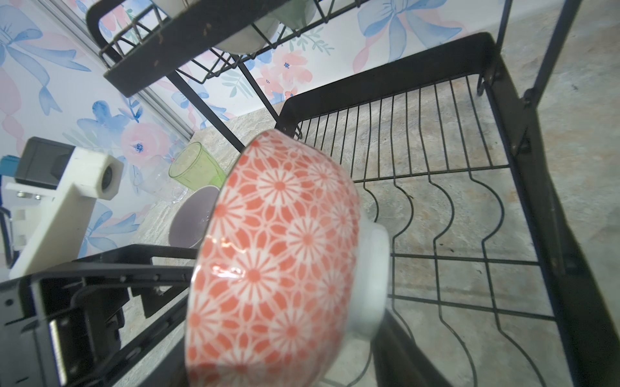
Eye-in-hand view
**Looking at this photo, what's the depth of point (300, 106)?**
It's about 388 mm away.

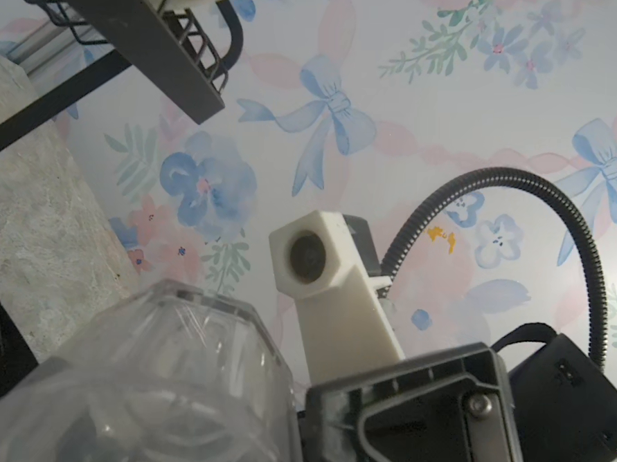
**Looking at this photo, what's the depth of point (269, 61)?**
It's about 724 mm away.

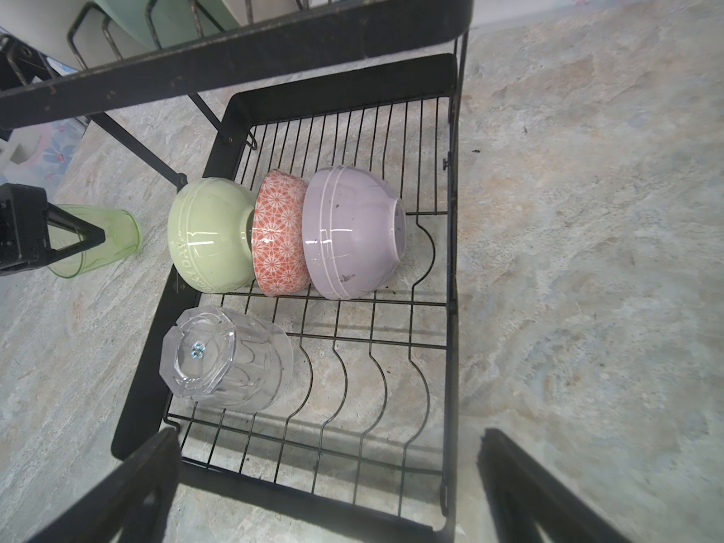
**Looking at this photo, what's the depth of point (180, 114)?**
It's about 519 mm away.

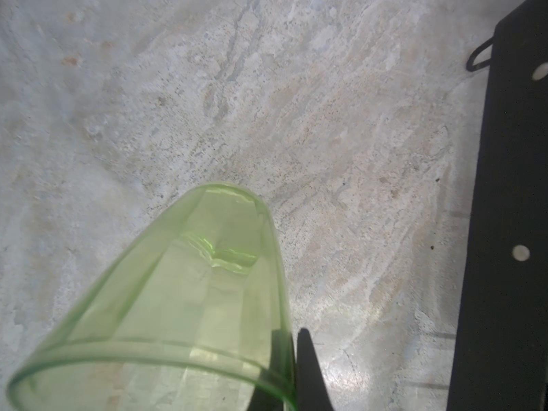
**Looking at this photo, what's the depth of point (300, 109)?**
It's about 173 mm away.

